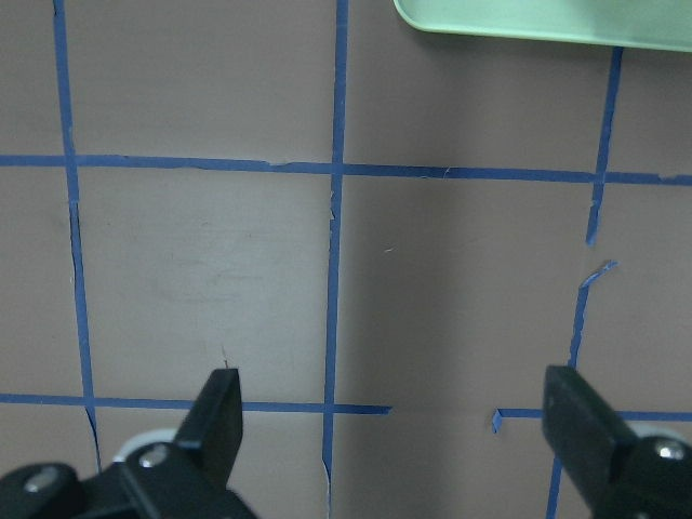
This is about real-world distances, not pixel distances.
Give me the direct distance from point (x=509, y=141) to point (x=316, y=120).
6.8 inches
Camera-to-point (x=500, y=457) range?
20.5 inches
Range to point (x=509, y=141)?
17.7 inches
